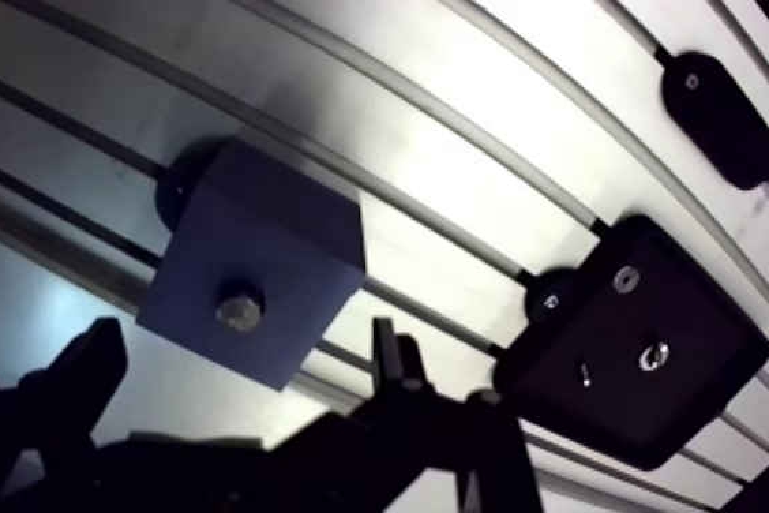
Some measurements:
Side to side, the width of the blue block is about 0.073 meters.
The camera depth at the blue block is 0.198 meters.
